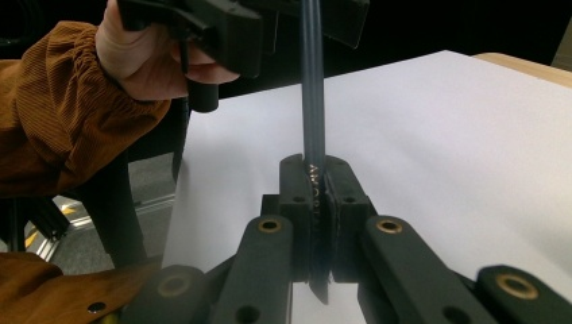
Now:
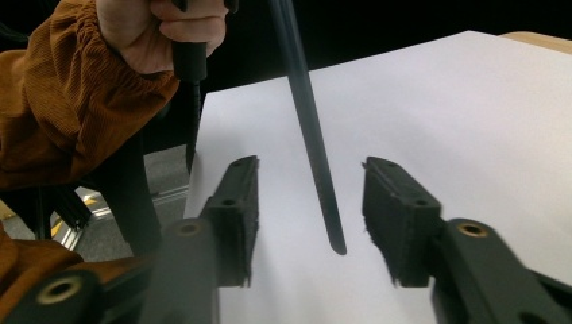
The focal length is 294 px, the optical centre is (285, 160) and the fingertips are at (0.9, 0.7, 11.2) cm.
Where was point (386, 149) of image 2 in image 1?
[369, 162]
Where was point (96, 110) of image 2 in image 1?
[90, 132]
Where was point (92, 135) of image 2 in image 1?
[84, 155]
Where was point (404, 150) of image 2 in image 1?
[384, 163]
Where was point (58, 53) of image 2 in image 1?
[54, 76]
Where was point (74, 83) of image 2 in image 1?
[69, 106]
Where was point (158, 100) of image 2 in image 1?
[149, 121]
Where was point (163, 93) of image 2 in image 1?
[155, 114]
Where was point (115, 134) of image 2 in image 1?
[106, 153]
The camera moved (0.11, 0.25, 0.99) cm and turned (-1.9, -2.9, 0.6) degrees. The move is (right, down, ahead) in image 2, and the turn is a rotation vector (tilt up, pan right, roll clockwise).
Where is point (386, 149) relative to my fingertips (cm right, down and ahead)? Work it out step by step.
Same point in image 1: (369, 162)
Lens distortion: small
With the camera's turn undone = (369, 162) rotated by (1.9, 2.9, -0.6) degrees = (385, 151)
Parallax in y = 151 - 149 = 2 px, too small to triangulate
Depth by eye: about 29.5 cm
Right of the camera = (x - centre x) * depth / focal length = (386 - 285) * 29.5 / 294 = 10.1 cm
Down from the camera = (y - centre y) * depth / focal length = (149 - 160) * 29.5 / 294 = -1.1 cm
Offset = (right, down, depth) - fingertips = (10.1, -1.1, 29.5) - (0.9, 0.7, 11.2) = (9.2, -1.8, 18.3) cm
Between the fingers? no
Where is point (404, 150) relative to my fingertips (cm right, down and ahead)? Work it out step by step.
Same point in image 1: (384, 163)
Lens distortion: small
With the camera's turn undone = (384, 163) rotated by (1.9, 2.9, -0.6) degrees = (401, 152)
Parallax in x = 401 - 404 = -3 px, too small to triangulate
Depth by eye: about 28.9 cm
Right of the camera = (x - centre x) * depth / focal length = (404 - 285) * 28.9 / 294 = 11.7 cm
Down from the camera = (y - centre y) * depth / focal length = (150 - 160) * 28.9 / 294 = -1.0 cm
Offset = (right, down, depth) - fingertips = (11.7, -1.0, 28.9) - (0.9, 0.7, 11.2) = (10.8, -1.7, 17.7) cm
Between the fingers? no
